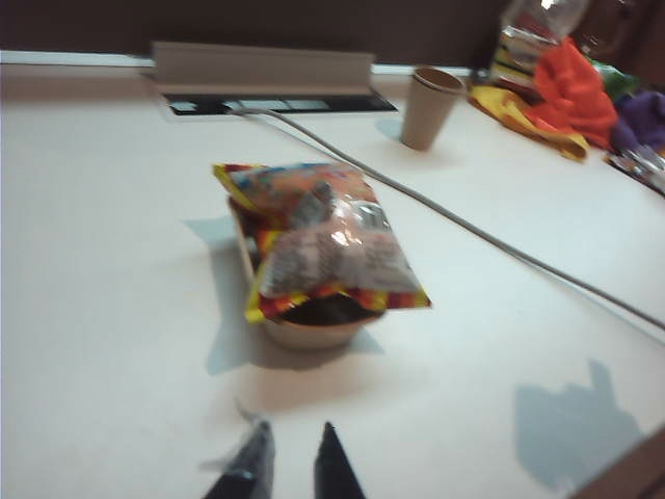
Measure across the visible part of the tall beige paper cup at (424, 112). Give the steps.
Physical size: about 11.8 cm
Edge pixels: (408, 146), (445, 71)
Apparent size = sqrt((445 - 408)^2 + (146 - 71)^2) = 84 px
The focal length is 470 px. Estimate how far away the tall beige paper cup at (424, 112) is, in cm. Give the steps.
Depth = focal length * physical size / apparent size = 470 * 11.8 / 84 = 66.0 cm
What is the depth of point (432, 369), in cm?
40.4
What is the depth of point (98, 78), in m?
0.63
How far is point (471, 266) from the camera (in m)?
0.53
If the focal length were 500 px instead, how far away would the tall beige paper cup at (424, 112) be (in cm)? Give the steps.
Depth = focal length * physical size / apparent size = 500 * 11.8 / 84 = 70.2 cm
